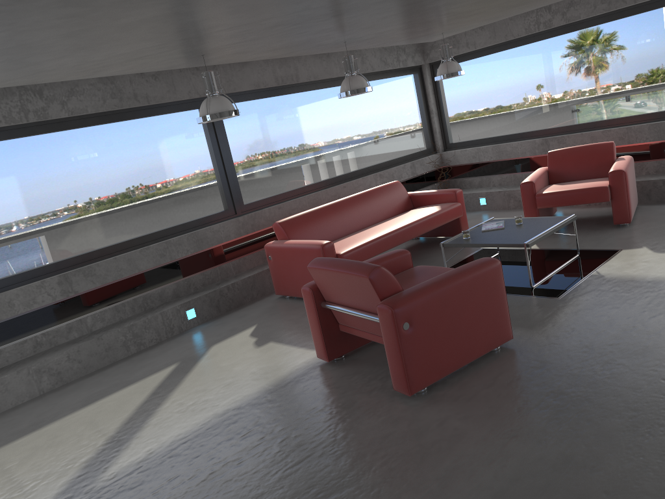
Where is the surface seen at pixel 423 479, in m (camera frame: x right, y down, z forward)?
(0.46, 1.17, 2.93)

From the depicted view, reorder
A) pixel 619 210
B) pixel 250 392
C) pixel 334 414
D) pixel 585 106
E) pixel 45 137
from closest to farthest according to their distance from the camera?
pixel 334 414 → pixel 250 392 → pixel 45 137 → pixel 619 210 → pixel 585 106

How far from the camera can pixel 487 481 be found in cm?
281

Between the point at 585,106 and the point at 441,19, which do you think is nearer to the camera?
the point at 441,19

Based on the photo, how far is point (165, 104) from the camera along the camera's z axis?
21.5 ft

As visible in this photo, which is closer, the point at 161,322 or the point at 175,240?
the point at 161,322

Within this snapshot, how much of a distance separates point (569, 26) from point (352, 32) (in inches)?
156

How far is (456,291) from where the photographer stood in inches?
152

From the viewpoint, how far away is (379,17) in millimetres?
5098

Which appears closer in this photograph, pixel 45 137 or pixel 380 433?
pixel 380 433

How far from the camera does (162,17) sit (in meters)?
3.41

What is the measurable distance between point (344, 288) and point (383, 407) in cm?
86

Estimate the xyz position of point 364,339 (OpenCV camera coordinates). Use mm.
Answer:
(263, 735, 4709)

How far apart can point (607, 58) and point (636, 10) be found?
0.67 metres

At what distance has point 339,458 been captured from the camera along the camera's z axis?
10.7 feet

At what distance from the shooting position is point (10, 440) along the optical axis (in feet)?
14.7

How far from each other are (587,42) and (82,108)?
6.51m

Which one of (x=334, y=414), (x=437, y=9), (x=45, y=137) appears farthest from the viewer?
(x=45, y=137)

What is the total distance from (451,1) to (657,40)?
3.77m

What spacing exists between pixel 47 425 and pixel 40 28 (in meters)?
3.10

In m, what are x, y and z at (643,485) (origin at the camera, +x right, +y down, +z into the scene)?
(1.38, 1.05, 2.56)

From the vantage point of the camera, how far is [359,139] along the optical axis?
8.78 m

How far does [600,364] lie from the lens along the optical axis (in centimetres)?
367
